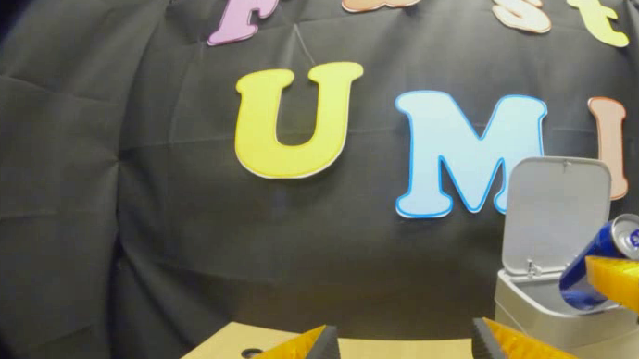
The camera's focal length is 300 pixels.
I want to know how far the surface at column 402, row 333 is from the camera. Roughly is fine. Write numbers in words.

twenty-five inches

I want to know how far the surface at column 588, row 13 is from the camera. Roughly is fine. Write numbers in words.

twenty-three inches

I want to know how far the surface at column 340, row 77 is from the camera. Roughly is fine. Write numbers in words.

twenty-nine inches

I want to know how far the surface at column 392, row 43 is from the camera. Roughly is fine. Write numbers in words.

twenty-nine inches

I want to know how far the surface at column 180, row 90 is from the camera. Roughly is fine. Write numbers in words.

thirty-four inches

